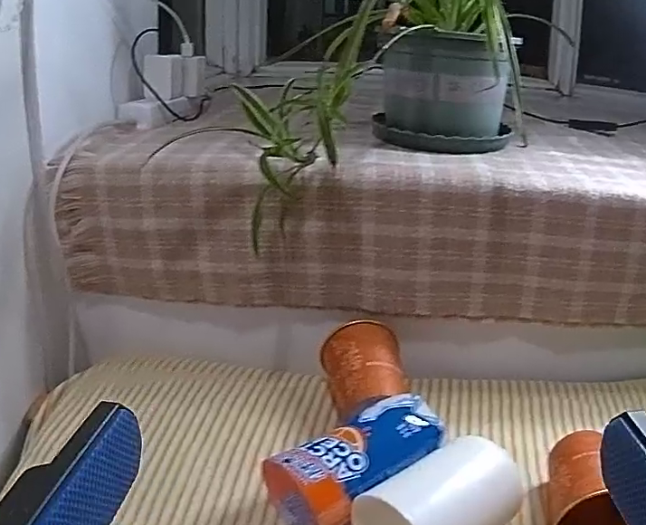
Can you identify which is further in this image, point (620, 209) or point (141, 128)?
point (141, 128)

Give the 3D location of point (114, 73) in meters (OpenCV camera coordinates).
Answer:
(-0.252, -0.223, 0.609)

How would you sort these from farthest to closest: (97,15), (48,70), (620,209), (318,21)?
(318,21), (97,15), (48,70), (620,209)

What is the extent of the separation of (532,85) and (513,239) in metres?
0.804

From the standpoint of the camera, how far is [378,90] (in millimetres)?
864

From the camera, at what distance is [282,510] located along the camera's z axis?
0.359 metres

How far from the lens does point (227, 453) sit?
42.7cm

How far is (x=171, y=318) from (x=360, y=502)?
11.56 inches

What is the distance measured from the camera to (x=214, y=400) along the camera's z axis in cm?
48.6

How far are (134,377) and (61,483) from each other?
0.459m

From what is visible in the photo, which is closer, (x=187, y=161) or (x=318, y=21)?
(x=187, y=161)

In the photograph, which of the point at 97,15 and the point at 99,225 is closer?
the point at 99,225

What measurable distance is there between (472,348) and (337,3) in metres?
0.905

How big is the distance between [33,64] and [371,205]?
13.41 inches

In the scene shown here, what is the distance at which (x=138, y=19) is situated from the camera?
2.127 feet

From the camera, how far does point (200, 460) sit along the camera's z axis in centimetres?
41.7

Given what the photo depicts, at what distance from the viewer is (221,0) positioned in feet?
3.463

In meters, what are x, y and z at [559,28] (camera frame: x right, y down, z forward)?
(0.505, -0.508, 1.053)

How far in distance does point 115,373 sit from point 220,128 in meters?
0.286

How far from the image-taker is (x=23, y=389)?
1.587 feet

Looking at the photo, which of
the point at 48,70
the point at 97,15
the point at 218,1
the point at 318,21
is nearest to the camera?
the point at 48,70

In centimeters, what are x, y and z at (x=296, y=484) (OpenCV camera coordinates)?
(-1.8, 13.6, 32.4)

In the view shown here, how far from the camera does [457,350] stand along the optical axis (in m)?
0.515
